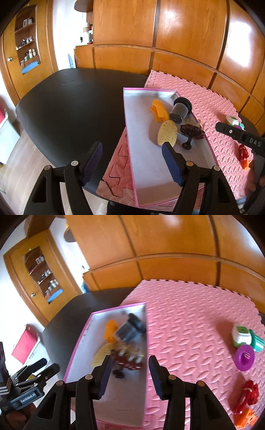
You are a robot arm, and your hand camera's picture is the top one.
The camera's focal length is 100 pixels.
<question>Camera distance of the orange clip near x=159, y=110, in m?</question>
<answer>0.249 metres</answer>
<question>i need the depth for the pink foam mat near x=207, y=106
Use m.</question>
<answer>0.344 metres</answer>
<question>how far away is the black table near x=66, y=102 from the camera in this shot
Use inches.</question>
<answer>13.5 inches</answer>
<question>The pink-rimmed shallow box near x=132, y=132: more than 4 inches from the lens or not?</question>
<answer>Yes</answer>
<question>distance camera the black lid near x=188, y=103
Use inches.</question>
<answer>9.5 inches</answer>
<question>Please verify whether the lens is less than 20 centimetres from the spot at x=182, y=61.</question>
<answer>No</answer>
